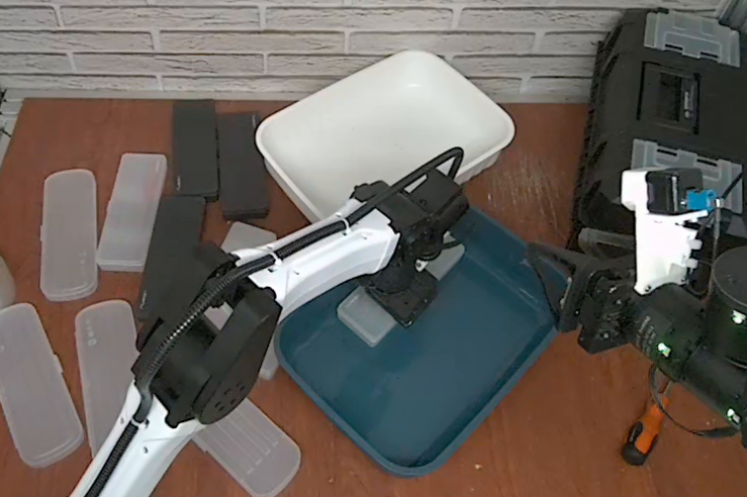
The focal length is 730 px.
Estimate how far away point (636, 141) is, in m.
0.942
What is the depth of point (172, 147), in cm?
115.4
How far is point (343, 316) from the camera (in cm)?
95.4
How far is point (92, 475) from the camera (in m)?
0.636
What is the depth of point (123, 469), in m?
0.617
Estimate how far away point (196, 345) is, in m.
0.598
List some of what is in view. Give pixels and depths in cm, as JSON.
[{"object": "orange handled screwdriver", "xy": [640, 439], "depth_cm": 85.0}]
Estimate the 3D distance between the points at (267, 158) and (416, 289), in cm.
30.5
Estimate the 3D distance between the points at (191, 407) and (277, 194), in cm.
53.3
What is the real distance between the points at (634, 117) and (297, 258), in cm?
58.0
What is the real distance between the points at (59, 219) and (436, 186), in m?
0.564
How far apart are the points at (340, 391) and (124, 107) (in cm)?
57.7
